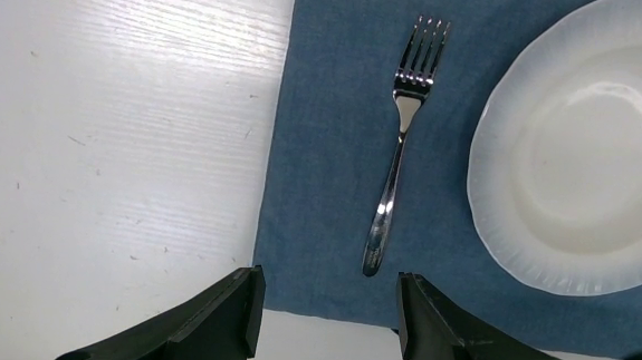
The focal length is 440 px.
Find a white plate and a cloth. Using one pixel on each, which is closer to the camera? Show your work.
White plate: pixel (584, 180), depth ≈ 32.6 cm
Cloth: pixel (358, 7), depth ≈ 27.3 cm
Comparison: 27.3 < 32.6
Closer to the camera: cloth
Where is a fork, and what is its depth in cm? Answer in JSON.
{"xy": [415, 71], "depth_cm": 29.1}
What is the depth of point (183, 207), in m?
0.321
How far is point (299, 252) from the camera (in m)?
0.337
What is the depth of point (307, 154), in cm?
30.8
